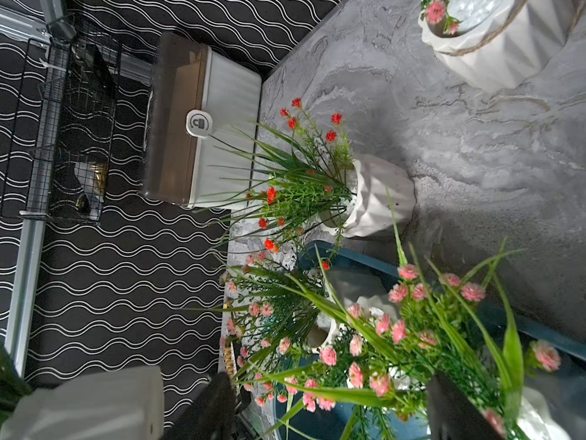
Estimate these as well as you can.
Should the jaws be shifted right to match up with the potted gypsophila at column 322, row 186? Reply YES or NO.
NO.
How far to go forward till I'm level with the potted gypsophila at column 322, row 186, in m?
0.183
